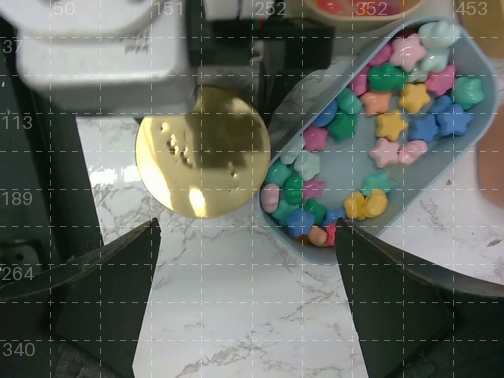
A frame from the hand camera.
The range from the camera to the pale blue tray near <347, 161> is 0.260 meters.
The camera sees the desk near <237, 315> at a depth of 0.293 meters.
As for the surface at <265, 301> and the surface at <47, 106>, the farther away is the surface at <265, 301>.
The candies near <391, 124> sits 0.239 meters from the camera.
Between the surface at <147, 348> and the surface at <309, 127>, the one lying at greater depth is the surface at <147, 348>.
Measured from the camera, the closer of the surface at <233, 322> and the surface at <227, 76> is the surface at <227, 76>.
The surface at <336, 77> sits 0.248 meters from the camera.
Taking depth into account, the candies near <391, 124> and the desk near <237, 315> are 0.217 meters apart.
